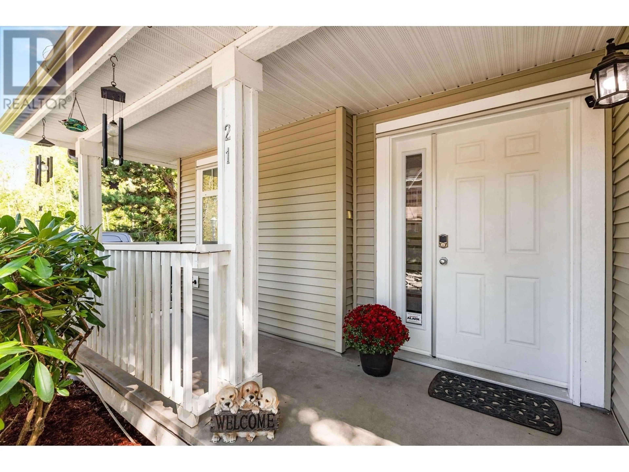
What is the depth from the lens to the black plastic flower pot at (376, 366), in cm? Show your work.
Opposite edges: (360, 359), (393, 359)
Actual span across the view: about 27.4 cm
Apparent span = 393 - 360 = 33 px
Focal length: about 280 px
Depth = focal length * actual span / apparent span = 280 * 27.4 / 33 = 232.5 cm
